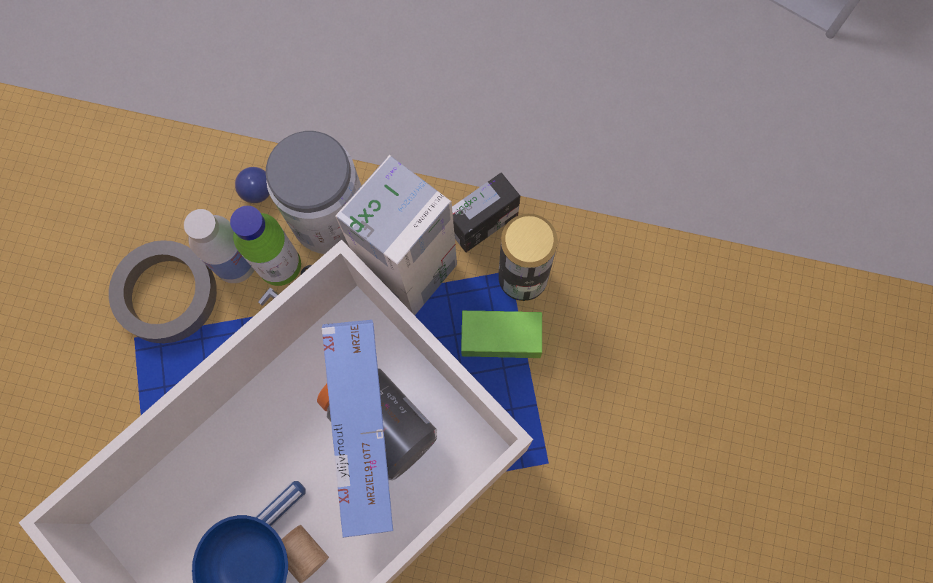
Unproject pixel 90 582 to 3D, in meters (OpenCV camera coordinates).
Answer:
(-0.333, 0.258, 0.795)

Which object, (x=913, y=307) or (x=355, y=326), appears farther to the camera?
(x=913, y=307)

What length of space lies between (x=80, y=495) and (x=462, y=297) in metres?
0.42

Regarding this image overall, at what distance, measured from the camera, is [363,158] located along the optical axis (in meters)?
1.92

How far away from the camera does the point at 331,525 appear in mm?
901

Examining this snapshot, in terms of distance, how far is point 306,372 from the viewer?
3.091 ft

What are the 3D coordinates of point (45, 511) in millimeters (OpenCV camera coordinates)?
(-372, 194, 795)

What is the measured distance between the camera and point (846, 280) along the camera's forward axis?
96.2 cm

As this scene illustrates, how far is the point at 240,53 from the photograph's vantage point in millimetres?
1993

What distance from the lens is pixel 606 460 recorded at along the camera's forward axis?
918 mm

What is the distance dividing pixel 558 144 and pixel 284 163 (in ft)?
3.77

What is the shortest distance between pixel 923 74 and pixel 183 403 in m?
1.77

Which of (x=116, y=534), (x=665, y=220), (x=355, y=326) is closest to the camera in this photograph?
(x=355, y=326)

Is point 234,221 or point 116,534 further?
point 116,534

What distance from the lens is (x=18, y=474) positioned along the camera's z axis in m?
0.92

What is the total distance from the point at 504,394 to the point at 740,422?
24.4 centimetres

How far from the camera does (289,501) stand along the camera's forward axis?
2.923ft
